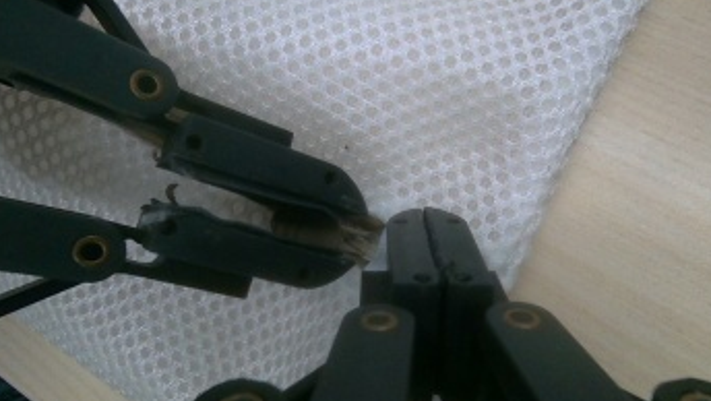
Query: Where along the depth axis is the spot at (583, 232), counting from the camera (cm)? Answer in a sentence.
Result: Relative to the camera, the spot at (583, 232) sits at a depth of 10.7 centimeters.
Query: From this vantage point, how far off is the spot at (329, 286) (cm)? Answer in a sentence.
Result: The distance from the camera to the spot at (329, 286) is 11.9 centimeters.
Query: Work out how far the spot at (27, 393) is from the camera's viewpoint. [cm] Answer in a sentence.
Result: The spot at (27, 393) lies at roughly 15.0 centimeters from the camera.
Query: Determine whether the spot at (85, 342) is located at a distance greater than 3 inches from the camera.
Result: yes
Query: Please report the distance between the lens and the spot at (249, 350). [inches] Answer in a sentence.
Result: From where the picture was taken, the spot at (249, 350) is about 4.9 inches away.
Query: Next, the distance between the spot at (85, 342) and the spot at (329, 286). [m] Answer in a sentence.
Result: The straight-line distance between the spot at (85, 342) and the spot at (329, 286) is 0.079 meters.
